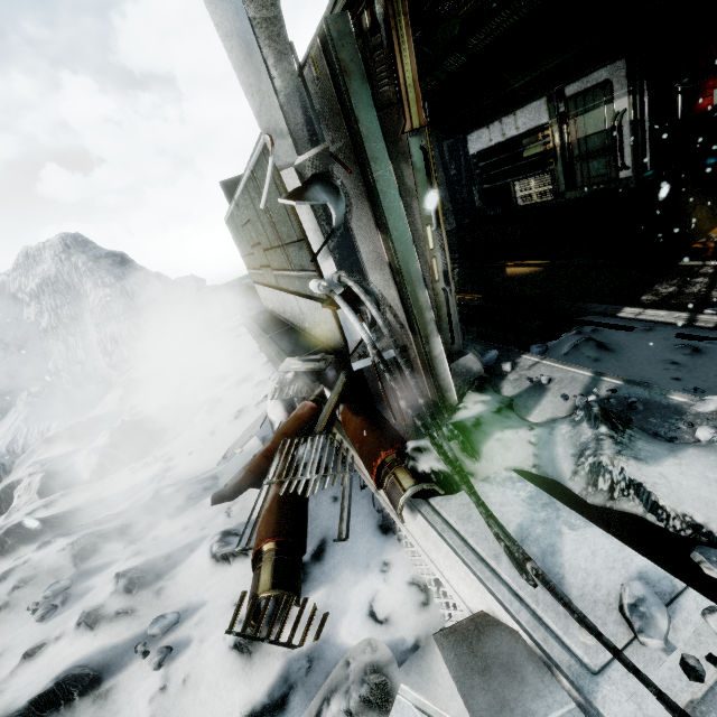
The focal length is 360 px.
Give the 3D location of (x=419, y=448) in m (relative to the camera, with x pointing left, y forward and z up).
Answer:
(-0.40, 2.32, -0.58)

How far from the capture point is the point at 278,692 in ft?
6.07

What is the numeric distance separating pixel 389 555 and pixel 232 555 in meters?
1.15

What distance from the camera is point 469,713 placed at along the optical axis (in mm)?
1245

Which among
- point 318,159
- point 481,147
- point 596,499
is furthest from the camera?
point 481,147

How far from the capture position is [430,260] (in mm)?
2566

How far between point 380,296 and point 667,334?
2.94 meters

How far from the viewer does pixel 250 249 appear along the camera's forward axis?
314 inches

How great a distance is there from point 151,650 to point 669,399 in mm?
3538

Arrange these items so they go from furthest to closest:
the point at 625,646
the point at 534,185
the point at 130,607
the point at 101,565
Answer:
the point at 534,185, the point at 101,565, the point at 130,607, the point at 625,646

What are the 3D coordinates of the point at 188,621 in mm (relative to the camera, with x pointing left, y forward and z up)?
(1061, 2240, -1642)

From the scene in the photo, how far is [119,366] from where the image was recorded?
11297 millimetres

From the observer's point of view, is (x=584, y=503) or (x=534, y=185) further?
(x=534, y=185)

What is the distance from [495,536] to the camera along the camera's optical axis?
1756 mm

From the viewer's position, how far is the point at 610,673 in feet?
4.13

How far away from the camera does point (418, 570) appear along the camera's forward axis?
205 cm

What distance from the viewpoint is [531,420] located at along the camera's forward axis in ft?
8.32

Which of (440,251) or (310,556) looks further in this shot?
(440,251)

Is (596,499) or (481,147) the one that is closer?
(596,499)

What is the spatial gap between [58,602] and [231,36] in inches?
142

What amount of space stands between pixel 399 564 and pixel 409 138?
255cm

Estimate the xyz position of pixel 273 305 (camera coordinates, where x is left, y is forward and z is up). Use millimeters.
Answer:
(2066, 8758, 1300)

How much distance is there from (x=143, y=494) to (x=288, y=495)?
2360 mm
